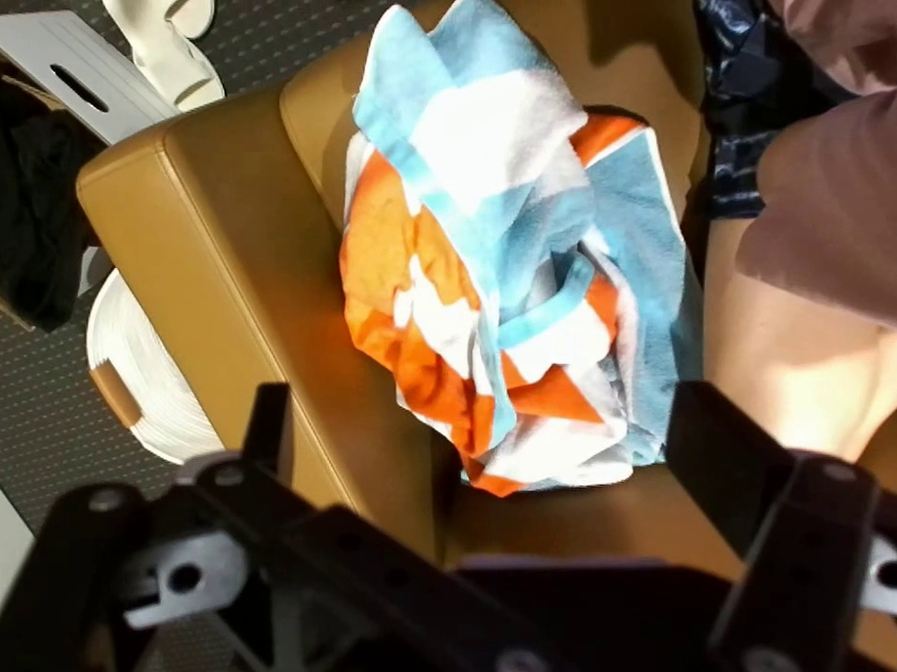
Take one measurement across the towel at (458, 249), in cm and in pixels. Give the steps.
True size ≈ 32.9 cm
Opposite edges: (340, 262), (677, 226)
Size in pixels = √((677 - 340)² + (262 - 226)²) = 339 px
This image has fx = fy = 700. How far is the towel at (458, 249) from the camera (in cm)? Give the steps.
Depth = focal length × true size / size in pixels = 700 × 32.9 / 339 = 67.9 cm
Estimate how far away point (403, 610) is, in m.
0.079
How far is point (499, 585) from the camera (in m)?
0.092
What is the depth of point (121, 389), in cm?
114.4
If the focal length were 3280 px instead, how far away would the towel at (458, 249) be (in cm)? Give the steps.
Depth = focal length × true size / size in pixels = 3280 × 32.9 / 339 = 318.3 cm
